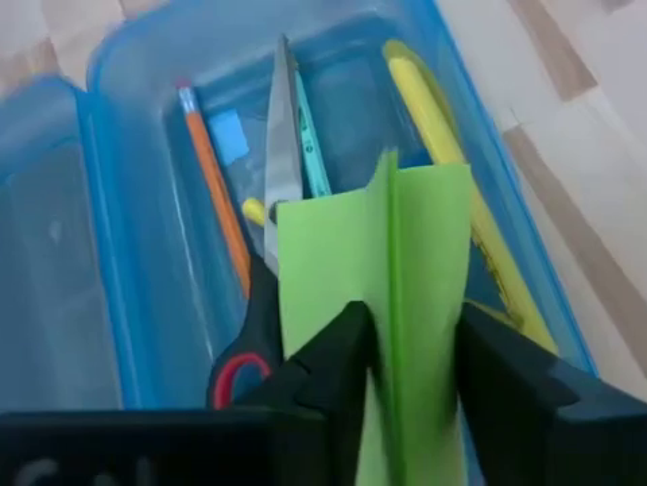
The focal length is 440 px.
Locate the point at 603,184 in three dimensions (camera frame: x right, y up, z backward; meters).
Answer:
(0.107, 0.023, -0.157)

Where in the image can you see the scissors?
(270, 257)

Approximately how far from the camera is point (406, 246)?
90mm

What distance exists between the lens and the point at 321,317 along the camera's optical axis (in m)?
0.115

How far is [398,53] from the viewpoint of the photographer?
0.592 ft

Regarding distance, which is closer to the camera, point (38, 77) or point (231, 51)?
point (231, 51)

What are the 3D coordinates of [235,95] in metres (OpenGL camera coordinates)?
(-0.042, 0.071, -0.214)

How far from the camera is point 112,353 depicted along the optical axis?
0.204m

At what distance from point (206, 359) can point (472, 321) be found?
0.131 metres

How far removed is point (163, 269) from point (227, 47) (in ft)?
0.347

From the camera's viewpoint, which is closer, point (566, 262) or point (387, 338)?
point (387, 338)

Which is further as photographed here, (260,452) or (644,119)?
(644,119)

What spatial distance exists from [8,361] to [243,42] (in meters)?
0.186

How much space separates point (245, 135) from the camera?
0.208 m

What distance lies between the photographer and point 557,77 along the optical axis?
0.558 feet

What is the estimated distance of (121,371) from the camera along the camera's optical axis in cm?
19.4

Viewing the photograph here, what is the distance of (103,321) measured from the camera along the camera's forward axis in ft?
0.687

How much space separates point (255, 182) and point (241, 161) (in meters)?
0.013
